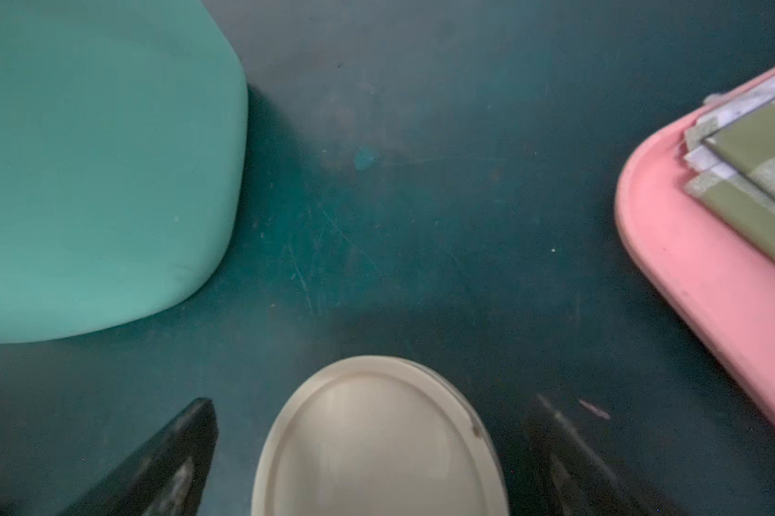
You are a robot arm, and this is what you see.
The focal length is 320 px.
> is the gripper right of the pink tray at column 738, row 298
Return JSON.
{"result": false}
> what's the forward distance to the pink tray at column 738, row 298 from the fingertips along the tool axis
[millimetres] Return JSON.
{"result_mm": 14}
